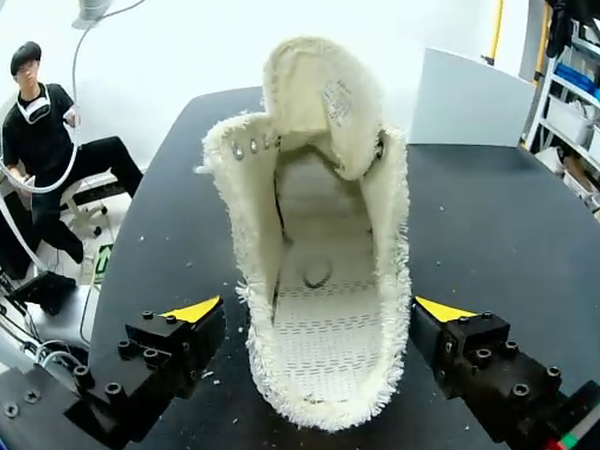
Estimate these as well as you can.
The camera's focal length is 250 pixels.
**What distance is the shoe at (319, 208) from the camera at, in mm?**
Roughly 207 millimeters.

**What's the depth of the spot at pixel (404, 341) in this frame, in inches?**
It's about 3.4 inches away.

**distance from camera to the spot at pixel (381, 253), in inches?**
4.1 inches.

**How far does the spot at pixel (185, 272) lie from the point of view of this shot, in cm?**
Around 17.2 centimeters.

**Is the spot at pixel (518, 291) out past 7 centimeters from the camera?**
Yes.

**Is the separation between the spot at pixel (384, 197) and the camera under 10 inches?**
Yes.

